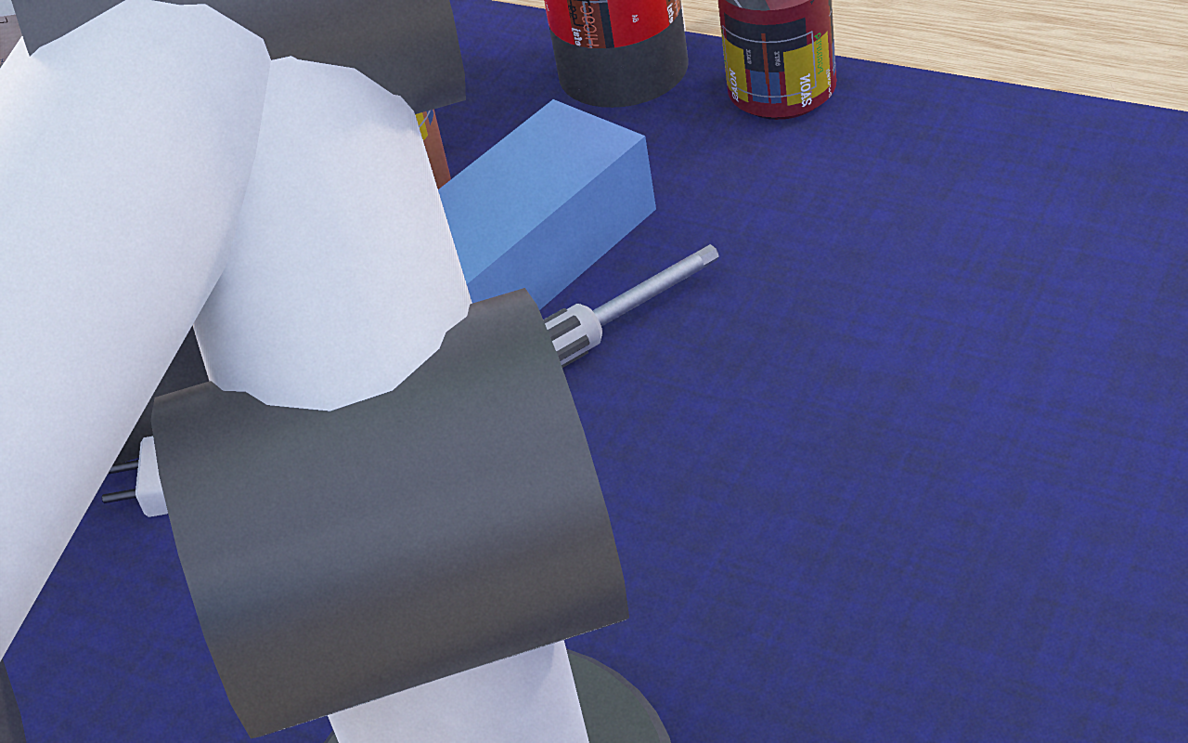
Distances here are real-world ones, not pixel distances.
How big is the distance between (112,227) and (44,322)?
33 millimetres

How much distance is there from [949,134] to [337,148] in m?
0.518

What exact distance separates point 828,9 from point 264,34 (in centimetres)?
50.4

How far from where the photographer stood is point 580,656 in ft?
2.343

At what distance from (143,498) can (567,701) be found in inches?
11.73

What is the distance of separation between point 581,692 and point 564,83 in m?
0.449

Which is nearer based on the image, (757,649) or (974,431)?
(757,649)

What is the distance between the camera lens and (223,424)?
528mm

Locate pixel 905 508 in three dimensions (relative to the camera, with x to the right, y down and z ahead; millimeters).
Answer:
(135, 59, 789)

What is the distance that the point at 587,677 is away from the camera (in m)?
0.705

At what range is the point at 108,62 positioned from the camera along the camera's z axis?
50.3 centimetres

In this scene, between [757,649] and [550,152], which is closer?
[757,649]

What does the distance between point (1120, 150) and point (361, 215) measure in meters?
0.537

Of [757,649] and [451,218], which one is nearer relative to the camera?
[757,649]

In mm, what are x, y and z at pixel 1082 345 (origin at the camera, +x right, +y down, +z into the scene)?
(226, -12, 845)

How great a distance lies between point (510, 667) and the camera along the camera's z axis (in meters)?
0.575

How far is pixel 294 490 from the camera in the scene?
514 millimetres

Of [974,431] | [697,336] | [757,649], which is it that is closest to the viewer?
[757,649]

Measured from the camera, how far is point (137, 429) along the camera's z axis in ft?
2.851

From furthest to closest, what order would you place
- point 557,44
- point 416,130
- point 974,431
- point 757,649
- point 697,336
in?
point 557,44, point 697,336, point 974,431, point 757,649, point 416,130

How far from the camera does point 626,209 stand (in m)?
0.941

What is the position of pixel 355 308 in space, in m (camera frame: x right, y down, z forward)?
(-0.069, -0.018, 0.528)

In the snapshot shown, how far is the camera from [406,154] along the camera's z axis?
1.803 ft
